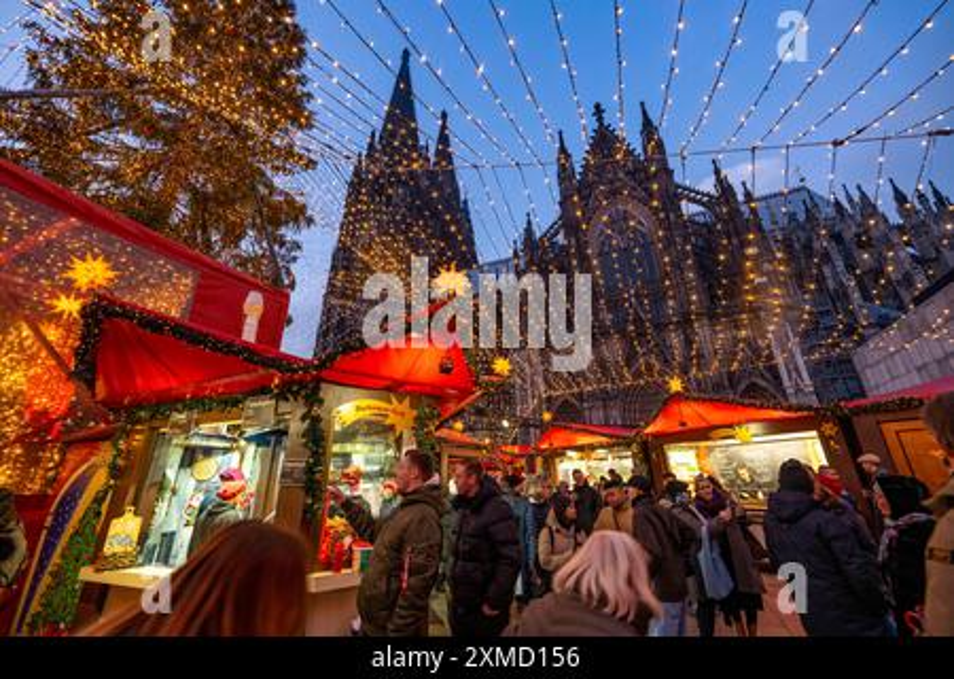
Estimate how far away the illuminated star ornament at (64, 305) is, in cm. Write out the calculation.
Edges: (49, 303), (83, 303)
Actual span ≈ 36.5 cm
Apparent span = 83 - 49 = 34 px
Focal length ≈ 380 px
Distance from the camera = focal length · actual span / apparent span = 380 · 36.5 / 34 = 407.9 cm
